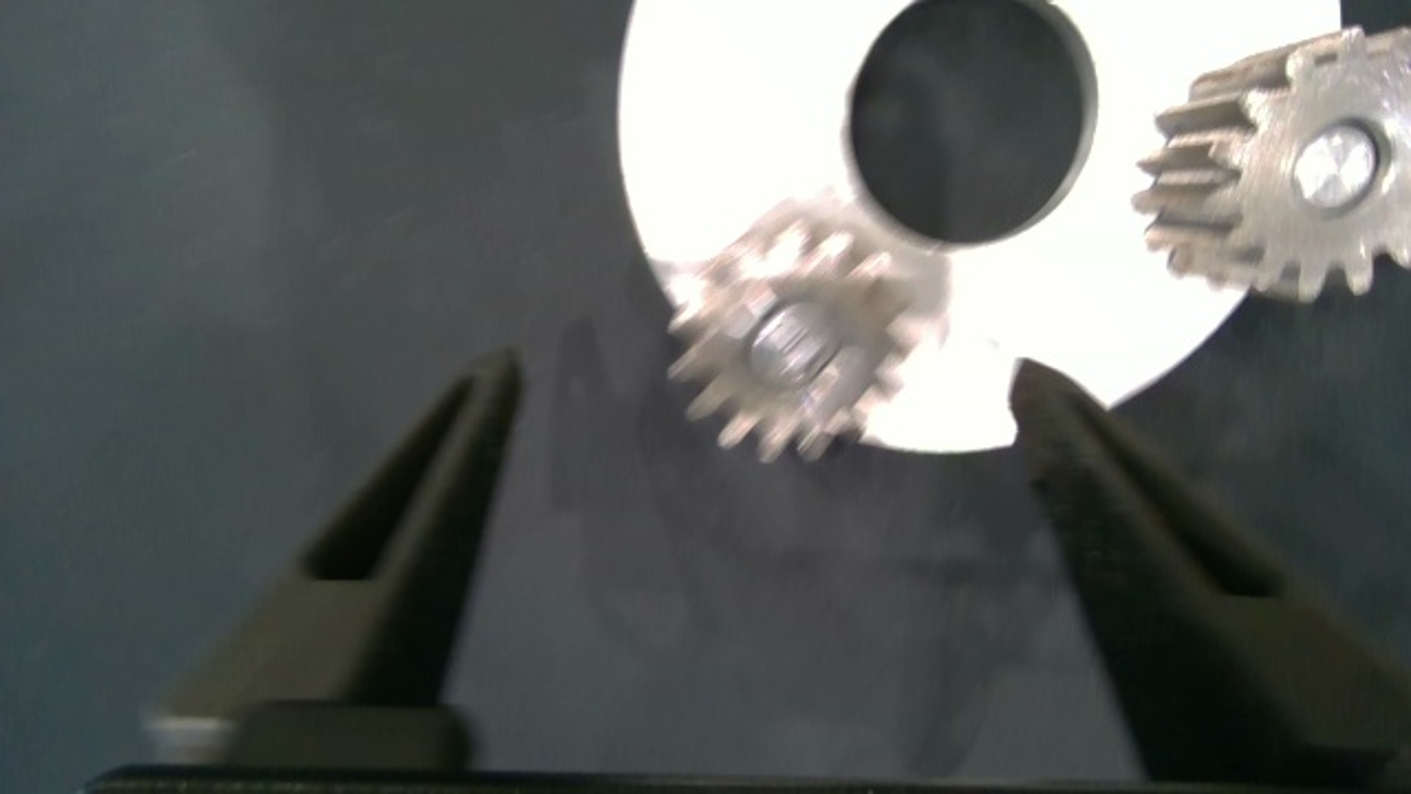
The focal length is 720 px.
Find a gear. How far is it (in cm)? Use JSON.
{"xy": [785, 318], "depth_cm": 12.1}
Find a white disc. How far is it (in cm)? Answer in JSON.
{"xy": [1061, 296], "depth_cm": 15.4}
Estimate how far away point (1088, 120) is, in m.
0.15
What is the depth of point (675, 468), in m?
0.18
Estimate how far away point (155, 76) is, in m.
0.16
